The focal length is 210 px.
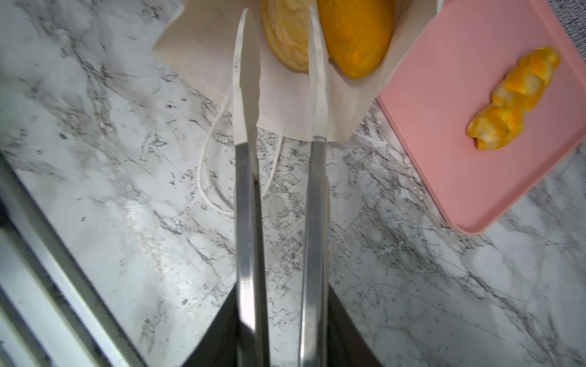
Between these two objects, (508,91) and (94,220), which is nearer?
(94,220)

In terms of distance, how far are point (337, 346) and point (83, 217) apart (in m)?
0.233

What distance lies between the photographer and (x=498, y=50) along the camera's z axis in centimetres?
31.6

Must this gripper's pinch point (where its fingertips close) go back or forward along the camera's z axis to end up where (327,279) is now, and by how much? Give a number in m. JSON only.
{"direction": "back", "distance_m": 0.022}

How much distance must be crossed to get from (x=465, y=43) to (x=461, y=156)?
16.8cm

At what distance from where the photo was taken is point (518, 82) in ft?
0.921

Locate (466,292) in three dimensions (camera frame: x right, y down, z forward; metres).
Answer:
(0.218, 0.129, 0.245)

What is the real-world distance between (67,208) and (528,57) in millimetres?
603

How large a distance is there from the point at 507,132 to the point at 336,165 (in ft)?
0.723

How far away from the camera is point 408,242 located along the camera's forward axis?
0.791 ft

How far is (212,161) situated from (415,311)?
0.271 m

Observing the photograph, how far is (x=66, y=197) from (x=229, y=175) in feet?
0.471

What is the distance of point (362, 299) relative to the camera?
0.220 meters

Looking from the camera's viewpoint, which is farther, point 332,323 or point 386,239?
point 386,239

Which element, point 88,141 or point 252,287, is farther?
point 88,141

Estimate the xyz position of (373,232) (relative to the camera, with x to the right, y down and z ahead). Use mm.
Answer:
(102, 60, 235)

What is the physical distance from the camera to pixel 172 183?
204 millimetres

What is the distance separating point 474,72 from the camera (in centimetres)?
30.0

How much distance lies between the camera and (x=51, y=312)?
17.1 cm

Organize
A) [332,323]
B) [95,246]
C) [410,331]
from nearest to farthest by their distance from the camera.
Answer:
[332,323] → [95,246] → [410,331]

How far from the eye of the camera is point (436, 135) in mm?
270

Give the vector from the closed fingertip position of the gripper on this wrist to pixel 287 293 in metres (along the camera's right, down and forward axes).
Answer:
(0.005, 0.060, 0.113)

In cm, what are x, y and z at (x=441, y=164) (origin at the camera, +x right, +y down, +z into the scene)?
(20.3, -1.4, 26.5)

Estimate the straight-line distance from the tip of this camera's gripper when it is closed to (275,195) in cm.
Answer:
13.0

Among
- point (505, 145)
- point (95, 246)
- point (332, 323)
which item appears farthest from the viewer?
point (505, 145)

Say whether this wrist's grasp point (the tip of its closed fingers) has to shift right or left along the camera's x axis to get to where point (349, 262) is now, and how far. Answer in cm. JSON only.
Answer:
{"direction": "right", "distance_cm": 7.3}

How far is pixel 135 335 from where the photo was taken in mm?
179
